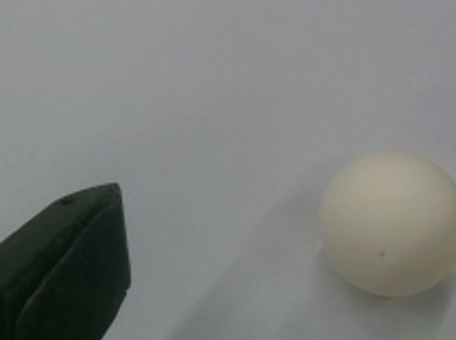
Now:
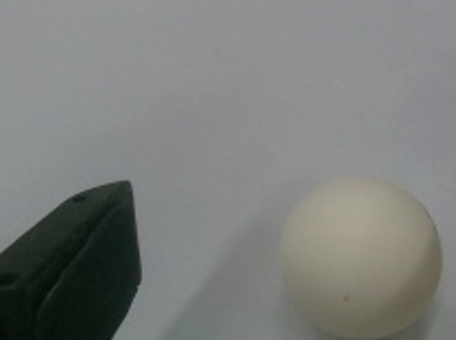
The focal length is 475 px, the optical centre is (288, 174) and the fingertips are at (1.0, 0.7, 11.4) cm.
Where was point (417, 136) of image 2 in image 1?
[439, 126]
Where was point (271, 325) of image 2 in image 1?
[307, 285]
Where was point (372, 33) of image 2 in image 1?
[389, 33]
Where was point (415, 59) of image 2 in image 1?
[432, 58]
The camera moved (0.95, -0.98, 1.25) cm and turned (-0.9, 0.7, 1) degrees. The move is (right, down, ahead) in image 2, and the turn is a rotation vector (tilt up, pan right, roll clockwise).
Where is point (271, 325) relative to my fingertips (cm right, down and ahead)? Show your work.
Match in image 1: (307, 285)
Lens distortion: small
Corrected for the turn = (307, 285) rotated by (0.9, -0.7, -1) degrees = (303, 277)
Disparity in y = 277 - 325 = -48 px
Pixels from centre = 277 - 174 = 103 px
Depth = (focal length × move down - pixels from centre × move ahead) / disparity = (475 × (-0.98) - 103 × 1.25) / (-48) = (-465.5 - 128.75) / (-48) = -594.25 / (-48) = 12.4 cm
Right of the camera = (x - centre x) × depth / focal length = (271 - 288) × 12.4 / 475 = -0.4 cm
Down from the camera = (y - centre y) × depth / focal length = (325 - 174) × 12.4 / 475 = 3.9 cm
From the fingertips = (right, down, depth) - fingertips = (-0.4, 3.9, 12.4) - (1.0, 0.7, 11.4) = (-1.4, 3.2, 1.0) cm
Would the fingertips close on that exact spot? no
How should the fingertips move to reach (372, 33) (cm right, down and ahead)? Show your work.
Match in image 1: (389, 33)
Lens distortion: small
Corrected for the turn = (389, 33) rotated by (0.9, -0.7, -1) degrees = (381, 24)
Disparity in x = 381 - 372 = 9 px, too small to triangulate
Depth ≈ 23.1 cm
Right of the camera = (x - centre x) × depth / focal length = (372 - 288) × 23.1 / 475 = 4.1 cm
Down from the camera = (y - centre y) × depth / focal length = (33 - 174) × 23.1 / 475 = -6.9 cm
From the fingertips = (right, down, depth) - fingertips = (4.1, -6.9, 23.1) - (1.0, 0.7, 11.4) = (3.1, -7.6, 11.7) cm
Would the fingertips close on that exact spot? no
